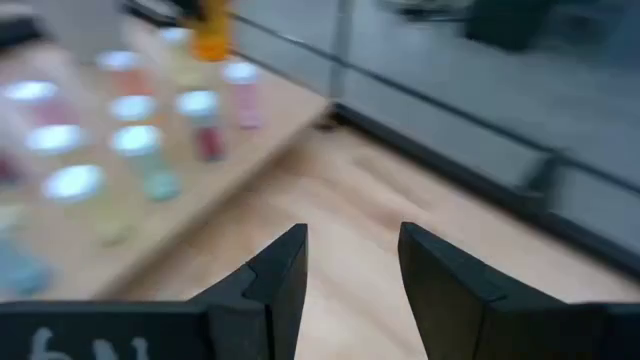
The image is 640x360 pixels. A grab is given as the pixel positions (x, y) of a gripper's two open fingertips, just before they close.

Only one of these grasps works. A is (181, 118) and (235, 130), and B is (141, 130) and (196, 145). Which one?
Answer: A

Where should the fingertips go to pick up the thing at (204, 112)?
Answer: [[177, 136], [231, 127]]

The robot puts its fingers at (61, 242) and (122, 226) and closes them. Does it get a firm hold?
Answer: No

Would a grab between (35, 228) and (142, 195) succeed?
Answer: Yes

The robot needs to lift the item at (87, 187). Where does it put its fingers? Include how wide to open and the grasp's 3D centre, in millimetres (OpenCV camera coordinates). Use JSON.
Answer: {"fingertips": [[56, 201], [121, 209]], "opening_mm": 47, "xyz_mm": [-177, 19, 240]}

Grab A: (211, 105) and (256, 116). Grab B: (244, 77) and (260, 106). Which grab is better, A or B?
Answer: B

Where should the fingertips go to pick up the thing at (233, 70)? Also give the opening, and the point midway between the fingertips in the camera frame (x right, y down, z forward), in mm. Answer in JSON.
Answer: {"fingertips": [[219, 95], [264, 89]], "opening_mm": 50, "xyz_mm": [-91, -96, 357]}

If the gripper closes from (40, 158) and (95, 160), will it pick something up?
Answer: Yes

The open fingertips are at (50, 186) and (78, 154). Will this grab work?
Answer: No

